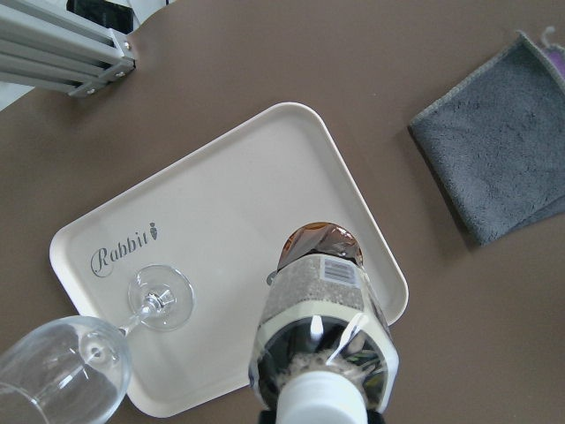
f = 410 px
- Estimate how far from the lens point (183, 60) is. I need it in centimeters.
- The depth is 36.6 centimeters.
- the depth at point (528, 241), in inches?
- Roughly 13.7 inches from the viewpoint.
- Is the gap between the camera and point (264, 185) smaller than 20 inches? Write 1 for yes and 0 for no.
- 1
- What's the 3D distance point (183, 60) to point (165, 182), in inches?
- Approximately 4.4 inches.
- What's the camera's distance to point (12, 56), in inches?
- It's roughly 10.6 inches from the lens.
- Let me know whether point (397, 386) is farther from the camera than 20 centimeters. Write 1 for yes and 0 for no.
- 1
